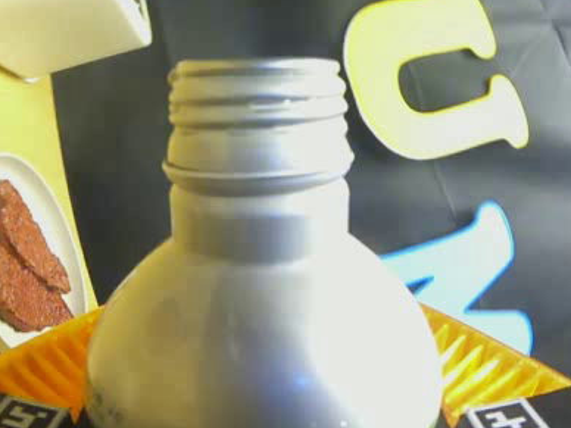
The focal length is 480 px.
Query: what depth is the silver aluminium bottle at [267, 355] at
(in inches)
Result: 2.8 in
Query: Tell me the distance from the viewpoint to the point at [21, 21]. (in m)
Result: 0.315 m
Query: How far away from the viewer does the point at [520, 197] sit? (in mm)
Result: 739 mm
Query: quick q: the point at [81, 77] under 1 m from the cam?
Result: yes
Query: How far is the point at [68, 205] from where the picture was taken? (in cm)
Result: 61.0 cm
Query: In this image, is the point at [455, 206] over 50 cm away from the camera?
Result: yes
